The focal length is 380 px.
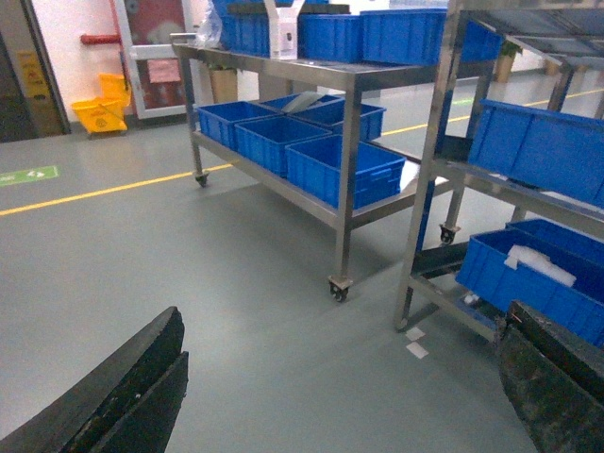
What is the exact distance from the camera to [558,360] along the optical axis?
80mm

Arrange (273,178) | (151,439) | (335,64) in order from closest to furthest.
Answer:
(151,439) → (335,64) → (273,178)

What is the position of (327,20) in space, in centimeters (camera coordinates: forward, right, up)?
(152.8, 7.5, 86.9)

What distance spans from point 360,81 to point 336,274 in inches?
28.59

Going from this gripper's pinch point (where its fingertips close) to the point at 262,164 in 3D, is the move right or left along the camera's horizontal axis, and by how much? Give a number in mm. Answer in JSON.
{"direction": "left", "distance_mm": 229}

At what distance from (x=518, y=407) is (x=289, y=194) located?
1575 mm

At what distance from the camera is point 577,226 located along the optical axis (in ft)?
2.649

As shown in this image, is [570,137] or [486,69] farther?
[486,69]

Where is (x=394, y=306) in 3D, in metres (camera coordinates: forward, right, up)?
(1.564, 0.351, -0.292)

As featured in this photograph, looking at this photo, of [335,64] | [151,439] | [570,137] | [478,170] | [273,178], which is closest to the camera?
[151,439]

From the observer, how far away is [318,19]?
1.555 m

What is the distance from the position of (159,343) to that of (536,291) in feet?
3.948

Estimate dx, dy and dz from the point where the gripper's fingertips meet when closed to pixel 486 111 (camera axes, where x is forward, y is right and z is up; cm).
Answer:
(88.9, 45.7, 34.6)

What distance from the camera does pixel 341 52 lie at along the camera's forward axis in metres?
1.531

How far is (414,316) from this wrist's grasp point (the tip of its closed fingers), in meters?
1.499

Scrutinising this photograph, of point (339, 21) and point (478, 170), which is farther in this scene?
point (339, 21)

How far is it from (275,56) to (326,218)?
29.41 inches

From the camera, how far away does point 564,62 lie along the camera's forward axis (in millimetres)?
1298

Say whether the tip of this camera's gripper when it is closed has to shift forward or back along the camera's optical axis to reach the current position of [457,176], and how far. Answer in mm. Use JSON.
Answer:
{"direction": "forward", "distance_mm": 928}

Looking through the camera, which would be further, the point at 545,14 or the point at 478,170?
the point at 478,170

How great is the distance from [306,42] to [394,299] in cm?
117.7

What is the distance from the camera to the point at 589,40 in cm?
95.9

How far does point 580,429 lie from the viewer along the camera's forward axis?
0.237ft

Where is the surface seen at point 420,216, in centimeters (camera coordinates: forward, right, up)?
(118.4, 34.8, 5.8)

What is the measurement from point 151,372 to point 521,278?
1.212 m

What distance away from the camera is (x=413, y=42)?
1305mm

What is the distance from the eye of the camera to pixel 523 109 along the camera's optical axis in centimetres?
91.0
